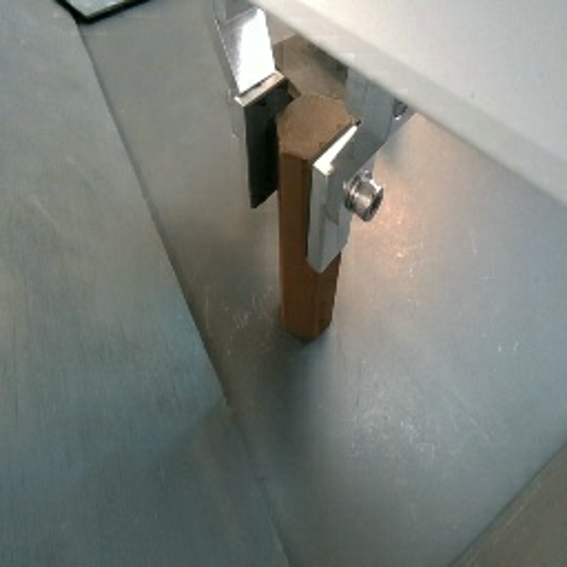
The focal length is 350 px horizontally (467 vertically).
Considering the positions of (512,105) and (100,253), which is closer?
(512,105)

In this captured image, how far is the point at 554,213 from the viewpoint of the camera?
232 millimetres

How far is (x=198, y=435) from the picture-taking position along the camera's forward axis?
0.16 m

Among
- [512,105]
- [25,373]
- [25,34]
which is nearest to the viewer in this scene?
[512,105]

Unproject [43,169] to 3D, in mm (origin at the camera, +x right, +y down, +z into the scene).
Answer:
(-137, -50, 200)

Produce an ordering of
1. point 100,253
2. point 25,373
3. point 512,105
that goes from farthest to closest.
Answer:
point 100,253
point 25,373
point 512,105

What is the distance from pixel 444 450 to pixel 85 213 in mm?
218

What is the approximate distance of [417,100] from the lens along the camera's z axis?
72 mm

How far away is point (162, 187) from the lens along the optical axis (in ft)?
0.89

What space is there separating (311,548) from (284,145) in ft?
0.44

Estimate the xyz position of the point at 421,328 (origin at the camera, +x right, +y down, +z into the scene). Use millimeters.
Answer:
(85, 20, 202)

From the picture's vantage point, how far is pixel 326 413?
7.27 inches

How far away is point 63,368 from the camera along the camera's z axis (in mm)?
136

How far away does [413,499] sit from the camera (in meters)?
0.16

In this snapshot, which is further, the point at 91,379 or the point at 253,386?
the point at 253,386

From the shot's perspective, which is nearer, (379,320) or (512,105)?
(512,105)

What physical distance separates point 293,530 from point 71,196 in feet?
0.60

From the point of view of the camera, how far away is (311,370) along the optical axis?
0.641ft

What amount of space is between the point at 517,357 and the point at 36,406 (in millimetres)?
229

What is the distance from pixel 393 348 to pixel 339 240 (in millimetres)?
77

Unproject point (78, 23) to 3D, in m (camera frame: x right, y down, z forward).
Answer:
(-0.233, -0.230, 0.402)

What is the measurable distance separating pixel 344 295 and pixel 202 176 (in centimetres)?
13.4

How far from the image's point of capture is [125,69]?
350 millimetres
